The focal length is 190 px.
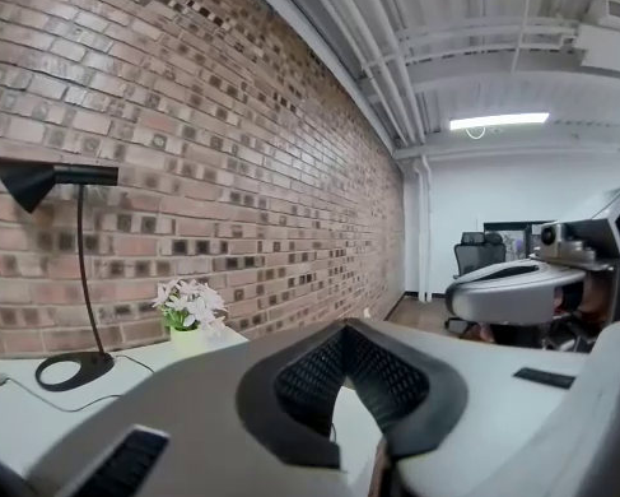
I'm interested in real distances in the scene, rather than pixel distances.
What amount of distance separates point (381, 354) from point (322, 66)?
1.629 metres

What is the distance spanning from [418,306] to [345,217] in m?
2.216

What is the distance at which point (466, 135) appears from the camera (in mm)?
1990

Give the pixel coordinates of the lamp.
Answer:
[32, 181]

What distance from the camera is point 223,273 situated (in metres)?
0.678

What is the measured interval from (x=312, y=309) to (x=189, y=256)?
0.713 metres

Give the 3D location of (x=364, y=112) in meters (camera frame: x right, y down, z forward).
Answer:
(0.522, -1.384, 1.609)

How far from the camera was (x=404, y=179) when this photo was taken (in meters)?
3.108

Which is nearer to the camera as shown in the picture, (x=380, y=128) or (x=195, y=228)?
(x=195, y=228)

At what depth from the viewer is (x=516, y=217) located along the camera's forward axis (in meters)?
2.017

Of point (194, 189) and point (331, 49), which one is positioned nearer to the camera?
point (194, 189)

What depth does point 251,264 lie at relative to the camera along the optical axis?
0.772 meters

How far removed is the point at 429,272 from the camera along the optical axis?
107.05 inches

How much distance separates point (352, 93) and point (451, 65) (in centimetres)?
113.9

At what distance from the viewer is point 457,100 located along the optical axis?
1573 millimetres

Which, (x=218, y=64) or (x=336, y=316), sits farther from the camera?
(x=336, y=316)

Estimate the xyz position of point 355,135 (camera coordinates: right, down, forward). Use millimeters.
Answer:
(379, -985, 1464)

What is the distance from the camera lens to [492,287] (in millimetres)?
92
